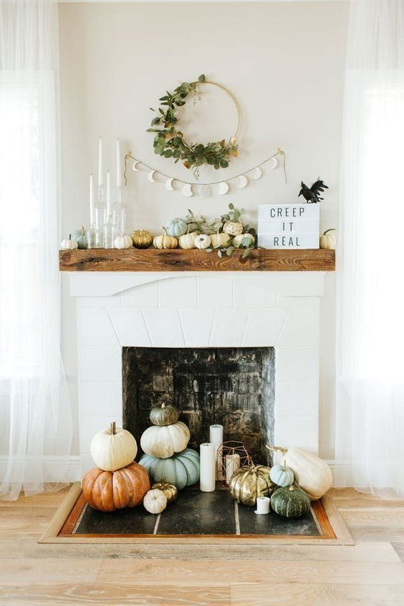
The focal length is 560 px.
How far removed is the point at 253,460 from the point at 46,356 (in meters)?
1.28

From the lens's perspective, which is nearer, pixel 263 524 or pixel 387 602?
pixel 387 602

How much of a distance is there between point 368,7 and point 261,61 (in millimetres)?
576

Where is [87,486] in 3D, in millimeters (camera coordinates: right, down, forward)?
(-545, 876, 2646)

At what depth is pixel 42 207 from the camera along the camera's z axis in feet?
9.29

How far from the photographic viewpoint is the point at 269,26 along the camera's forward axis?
9.33 feet

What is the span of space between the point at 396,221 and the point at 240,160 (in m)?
0.86

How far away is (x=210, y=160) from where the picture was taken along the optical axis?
283 cm

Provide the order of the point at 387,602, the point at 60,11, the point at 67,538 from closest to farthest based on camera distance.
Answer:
the point at 387,602
the point at 67,538
the point at 60,11

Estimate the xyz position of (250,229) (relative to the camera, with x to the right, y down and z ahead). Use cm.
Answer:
(25, -38, 287)

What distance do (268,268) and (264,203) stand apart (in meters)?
0.38

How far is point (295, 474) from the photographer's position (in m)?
2.76

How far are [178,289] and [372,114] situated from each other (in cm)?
132

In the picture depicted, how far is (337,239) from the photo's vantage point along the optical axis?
293 centimetres

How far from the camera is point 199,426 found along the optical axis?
124 inches

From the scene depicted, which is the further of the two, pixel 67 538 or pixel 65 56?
pixel 65 56

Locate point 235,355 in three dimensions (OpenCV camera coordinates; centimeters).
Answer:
(19, 30, 313)

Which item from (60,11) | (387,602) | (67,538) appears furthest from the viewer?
(60,11)

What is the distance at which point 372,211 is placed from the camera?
2.85 m

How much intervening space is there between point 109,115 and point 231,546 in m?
2.17

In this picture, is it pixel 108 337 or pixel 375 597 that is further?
pixel 108 337

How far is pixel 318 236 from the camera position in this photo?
9.15 ft

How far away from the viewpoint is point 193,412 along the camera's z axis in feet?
10.3
